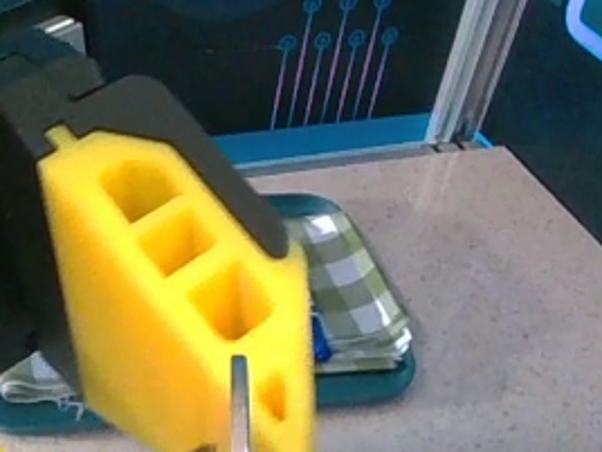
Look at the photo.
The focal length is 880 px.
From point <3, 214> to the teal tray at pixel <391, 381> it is 50.0 cm.
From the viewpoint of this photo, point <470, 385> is 64.9 cm away.
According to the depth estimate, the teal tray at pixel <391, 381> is 62.7 cm from the camera.
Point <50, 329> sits 16.3 cm from the camera.
